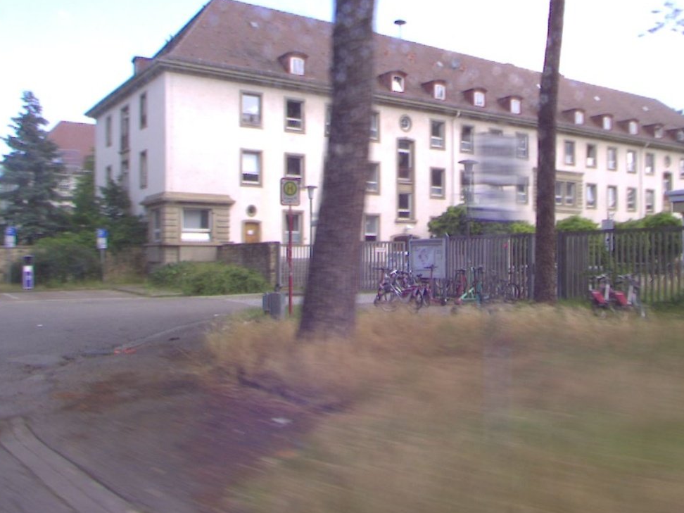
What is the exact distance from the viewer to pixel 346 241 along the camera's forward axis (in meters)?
9.69

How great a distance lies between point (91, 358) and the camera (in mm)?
12350

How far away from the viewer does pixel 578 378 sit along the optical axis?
610cm

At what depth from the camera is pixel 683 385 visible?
5514 mm

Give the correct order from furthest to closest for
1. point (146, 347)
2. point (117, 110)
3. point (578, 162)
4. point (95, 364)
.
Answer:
point (578, 162) → point (117, 110) → point (146, 347) → point (95, 364)

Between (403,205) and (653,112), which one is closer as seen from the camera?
(403,205)

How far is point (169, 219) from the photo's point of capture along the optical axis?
40.4m

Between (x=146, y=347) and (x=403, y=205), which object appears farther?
(x=403, y=205)

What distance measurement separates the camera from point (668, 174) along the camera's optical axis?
67.3 metres

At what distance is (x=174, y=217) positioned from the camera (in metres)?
40.5

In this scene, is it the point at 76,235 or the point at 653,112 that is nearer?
the point at 76,235

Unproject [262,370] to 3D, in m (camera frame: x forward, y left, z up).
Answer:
(8.54, 0.96, -1.34)

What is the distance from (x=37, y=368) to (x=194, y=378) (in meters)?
4.19

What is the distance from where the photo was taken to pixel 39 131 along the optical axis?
4201cm

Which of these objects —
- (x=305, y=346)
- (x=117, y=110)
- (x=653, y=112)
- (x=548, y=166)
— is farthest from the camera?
(x=653, y=112)

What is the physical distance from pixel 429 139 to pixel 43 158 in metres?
25.3

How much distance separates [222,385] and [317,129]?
38038 mm

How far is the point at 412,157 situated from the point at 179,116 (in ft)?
55.9

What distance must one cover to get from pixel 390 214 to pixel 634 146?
29233mm

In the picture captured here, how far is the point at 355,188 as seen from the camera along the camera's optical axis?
32.0 ft

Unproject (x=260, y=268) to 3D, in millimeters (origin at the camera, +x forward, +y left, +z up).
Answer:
(37472, 4302, -613)

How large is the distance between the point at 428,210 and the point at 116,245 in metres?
21.5

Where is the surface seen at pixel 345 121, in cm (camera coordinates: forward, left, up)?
(976, -7, 183)
